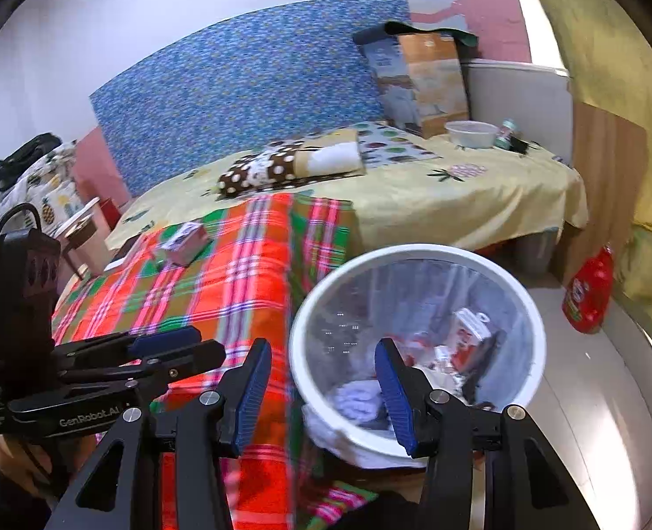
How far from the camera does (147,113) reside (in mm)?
1118

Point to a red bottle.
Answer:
[588,295]

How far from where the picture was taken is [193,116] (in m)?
1.203

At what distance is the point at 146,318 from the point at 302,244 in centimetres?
29.8

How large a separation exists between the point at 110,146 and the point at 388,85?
161.8 centimetres

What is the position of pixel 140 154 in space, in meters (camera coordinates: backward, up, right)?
(-1.243, 0.678, -1.098)

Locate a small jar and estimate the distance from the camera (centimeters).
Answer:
[506, 134], 78.3 centimeters

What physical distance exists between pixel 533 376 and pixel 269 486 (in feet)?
0.710

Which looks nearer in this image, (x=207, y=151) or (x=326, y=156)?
(x=326, y=156)

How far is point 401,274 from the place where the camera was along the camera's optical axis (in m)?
0.328

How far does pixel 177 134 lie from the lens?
1239mm

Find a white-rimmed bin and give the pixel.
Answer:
(414, 249)

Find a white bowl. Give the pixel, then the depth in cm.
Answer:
(469, 134), 83.5 cm

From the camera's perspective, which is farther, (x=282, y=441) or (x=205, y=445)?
(x=282, y=441)

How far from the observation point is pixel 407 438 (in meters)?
0.067

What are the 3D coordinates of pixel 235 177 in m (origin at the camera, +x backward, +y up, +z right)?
(-0.820, 0.289, -0.292)

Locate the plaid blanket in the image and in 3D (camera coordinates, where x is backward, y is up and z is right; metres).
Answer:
(238, 290), at (-0.311, -0.030, -0.104)

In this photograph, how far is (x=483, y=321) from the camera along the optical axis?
0.267 m

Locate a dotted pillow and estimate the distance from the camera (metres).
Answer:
(279, 165), 0.784 metres

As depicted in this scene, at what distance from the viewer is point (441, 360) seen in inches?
12.31

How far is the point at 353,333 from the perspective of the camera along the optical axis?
0.319 m

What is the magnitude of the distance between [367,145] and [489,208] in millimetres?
628

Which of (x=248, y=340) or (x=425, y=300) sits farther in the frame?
(x=425, y=300)
